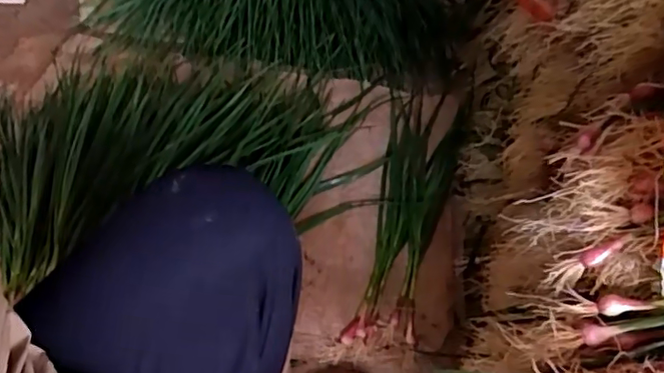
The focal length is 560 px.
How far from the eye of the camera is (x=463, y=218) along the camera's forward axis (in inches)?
35.53

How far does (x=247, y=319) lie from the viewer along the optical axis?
1.225 feet

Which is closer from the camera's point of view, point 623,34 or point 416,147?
point 623,34

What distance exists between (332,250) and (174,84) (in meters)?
0.44

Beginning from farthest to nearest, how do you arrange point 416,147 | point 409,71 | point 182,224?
point 409,71
point 416,147
point 182,224

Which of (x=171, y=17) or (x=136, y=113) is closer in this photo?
(x=136, y=113)

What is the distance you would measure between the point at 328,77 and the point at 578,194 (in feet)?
2.32

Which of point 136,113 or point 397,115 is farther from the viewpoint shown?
point 397,115

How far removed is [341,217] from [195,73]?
0.39 m

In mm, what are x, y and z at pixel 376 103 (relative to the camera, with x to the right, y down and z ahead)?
(81, -153, 1042)

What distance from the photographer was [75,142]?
33.37 inches

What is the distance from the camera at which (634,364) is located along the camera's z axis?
0.38m

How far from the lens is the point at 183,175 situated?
37.9cm

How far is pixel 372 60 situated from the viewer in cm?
110.8

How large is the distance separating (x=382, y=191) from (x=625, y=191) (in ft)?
1.72

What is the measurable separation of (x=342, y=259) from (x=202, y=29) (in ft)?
1.80

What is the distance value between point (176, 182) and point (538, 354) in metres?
0.29

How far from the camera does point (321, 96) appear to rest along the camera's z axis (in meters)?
1.00

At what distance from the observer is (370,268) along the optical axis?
0.86 metres

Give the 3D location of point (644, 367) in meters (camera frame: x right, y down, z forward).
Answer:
(0.205, 0.119, 0.372)

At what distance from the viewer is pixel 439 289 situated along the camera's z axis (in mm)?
847

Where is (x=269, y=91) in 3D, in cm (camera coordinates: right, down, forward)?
(-11.3, -17.3, 102.9)

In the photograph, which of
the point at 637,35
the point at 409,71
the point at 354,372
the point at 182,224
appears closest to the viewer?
the point at 182,224
